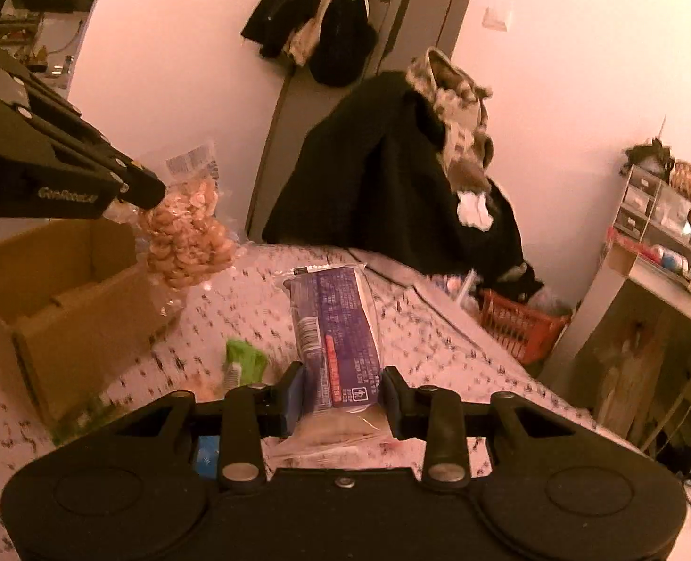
how far away is the dark coat @ [382, 174] from the camera in this shot Answer: 0.555 m.
What's the range from the camera to the purple snack packet @ [335, 324]? Answer: 0.158 m.
How far do you reckon the green packet @ [243, 361] is from the open cardboard box @ [67, 305]? Answer: 0.168 m.
If I'm looking through this camera, how far away is the open cardboard box @ [67, 305]? Answer: 0.182 m.
Is the bed @ [453, 353] in front of point [119, 83], as seen from the camera? Answer: Yes.
If I'm looking through this camera, how far away is the orange basket @ [518, 329]? Answer: 0.489 m.
